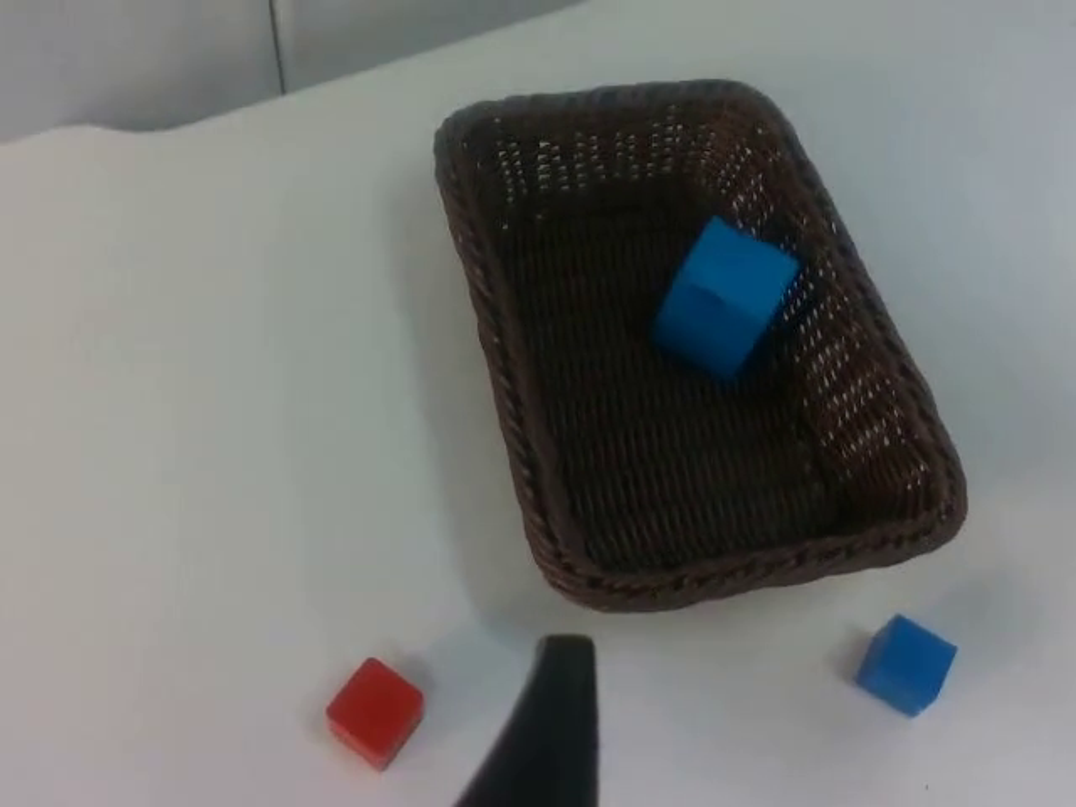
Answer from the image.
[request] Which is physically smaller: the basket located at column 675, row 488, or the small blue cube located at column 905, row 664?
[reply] the small blue cube
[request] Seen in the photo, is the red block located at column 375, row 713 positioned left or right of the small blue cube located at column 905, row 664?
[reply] left
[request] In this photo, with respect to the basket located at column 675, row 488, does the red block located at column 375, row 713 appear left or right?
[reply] left
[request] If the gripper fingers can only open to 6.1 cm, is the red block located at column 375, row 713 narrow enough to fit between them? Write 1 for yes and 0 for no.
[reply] 1
